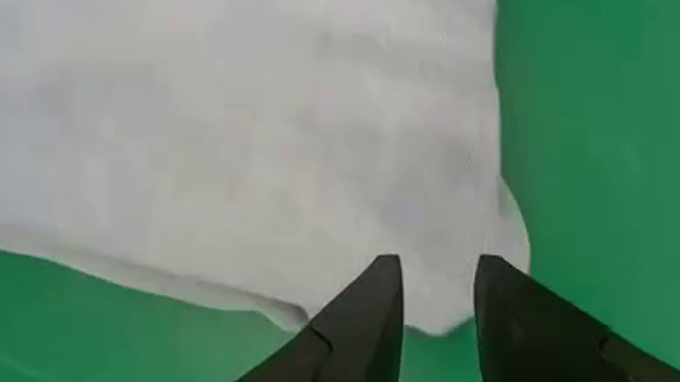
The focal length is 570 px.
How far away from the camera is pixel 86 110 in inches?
8.67

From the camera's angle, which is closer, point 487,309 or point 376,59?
point 487,309

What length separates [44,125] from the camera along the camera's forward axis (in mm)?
222

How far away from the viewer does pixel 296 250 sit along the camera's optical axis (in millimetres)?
201

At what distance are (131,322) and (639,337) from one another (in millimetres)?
173

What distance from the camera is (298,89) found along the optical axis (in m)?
0.210

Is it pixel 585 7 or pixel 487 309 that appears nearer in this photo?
pixel 487 309

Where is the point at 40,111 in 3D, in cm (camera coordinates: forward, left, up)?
(22.2, 11.5, 3.1)

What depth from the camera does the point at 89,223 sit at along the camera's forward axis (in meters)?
0.215

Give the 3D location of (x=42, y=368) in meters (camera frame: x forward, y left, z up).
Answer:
(0.210, 0.108, -0.065)

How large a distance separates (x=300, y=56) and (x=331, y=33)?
14mm

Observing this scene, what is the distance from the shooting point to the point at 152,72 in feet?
0.716

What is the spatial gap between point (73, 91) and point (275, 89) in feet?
0.260

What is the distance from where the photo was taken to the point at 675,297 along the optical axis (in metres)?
0.175

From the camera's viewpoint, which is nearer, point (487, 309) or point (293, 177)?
point (487, 309)

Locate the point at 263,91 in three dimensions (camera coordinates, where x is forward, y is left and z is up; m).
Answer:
(0.213, 0.028, 0.038)

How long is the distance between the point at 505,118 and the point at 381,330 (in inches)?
5.46

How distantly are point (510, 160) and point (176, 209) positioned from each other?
0.121 m

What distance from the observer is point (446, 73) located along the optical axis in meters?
0.201

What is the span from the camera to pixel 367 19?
0.208m

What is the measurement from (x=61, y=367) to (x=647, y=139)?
0.221m
